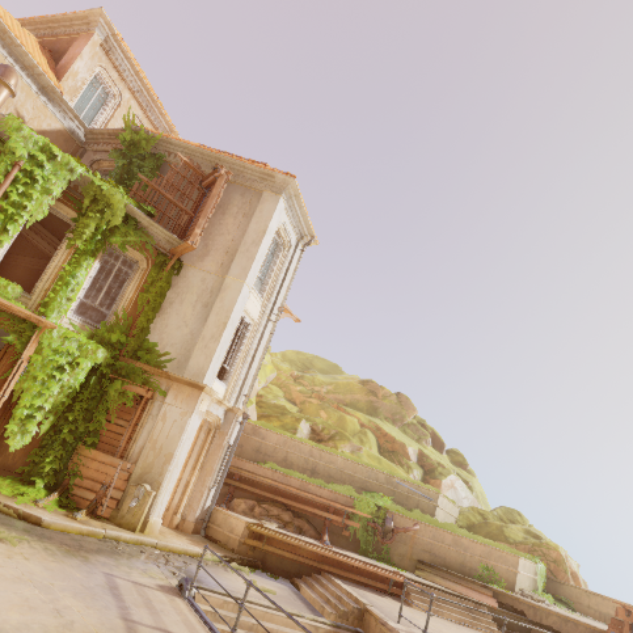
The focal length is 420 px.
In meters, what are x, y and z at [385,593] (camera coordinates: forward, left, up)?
(13.40, -2.28, -9.21)

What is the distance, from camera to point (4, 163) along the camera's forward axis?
11225 millimetres

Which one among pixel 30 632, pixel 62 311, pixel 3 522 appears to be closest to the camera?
pixel 30 632

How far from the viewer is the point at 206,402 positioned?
13.2 meters

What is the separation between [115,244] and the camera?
13.7 metres

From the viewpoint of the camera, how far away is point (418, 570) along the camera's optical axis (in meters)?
15.5

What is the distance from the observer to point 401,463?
26131mm

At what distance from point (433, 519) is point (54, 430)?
14737 mm

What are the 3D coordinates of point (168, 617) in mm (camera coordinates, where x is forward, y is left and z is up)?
(6587, 2496, -5072)

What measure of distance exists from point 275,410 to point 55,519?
1485cm

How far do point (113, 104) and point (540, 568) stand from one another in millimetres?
27792

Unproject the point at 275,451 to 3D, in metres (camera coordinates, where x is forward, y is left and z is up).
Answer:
(17.86, 1.81, -5.94)

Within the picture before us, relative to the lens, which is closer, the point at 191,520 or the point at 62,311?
the point at 62,311

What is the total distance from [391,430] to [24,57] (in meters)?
26.5

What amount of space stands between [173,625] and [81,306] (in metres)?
15.1

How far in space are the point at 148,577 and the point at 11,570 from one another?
284cm

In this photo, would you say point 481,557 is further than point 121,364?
Yes

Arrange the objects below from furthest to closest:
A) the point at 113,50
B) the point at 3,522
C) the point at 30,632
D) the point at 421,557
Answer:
the point at 113,50, the point at 421,557, the point at 3,522, the point at 30,632

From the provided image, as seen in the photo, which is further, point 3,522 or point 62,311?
point 62,311

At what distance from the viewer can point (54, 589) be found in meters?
6.12

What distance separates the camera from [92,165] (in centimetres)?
1696

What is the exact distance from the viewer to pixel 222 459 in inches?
577

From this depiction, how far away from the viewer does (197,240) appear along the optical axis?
45.7ft
